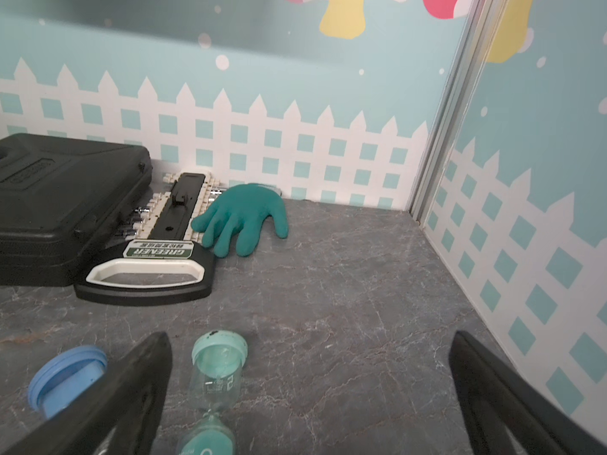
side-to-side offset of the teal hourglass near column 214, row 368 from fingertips Left 76 millimetres
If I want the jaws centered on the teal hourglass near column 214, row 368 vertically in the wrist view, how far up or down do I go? Down 126 millimetres
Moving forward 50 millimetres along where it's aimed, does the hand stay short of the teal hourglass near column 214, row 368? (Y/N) Y
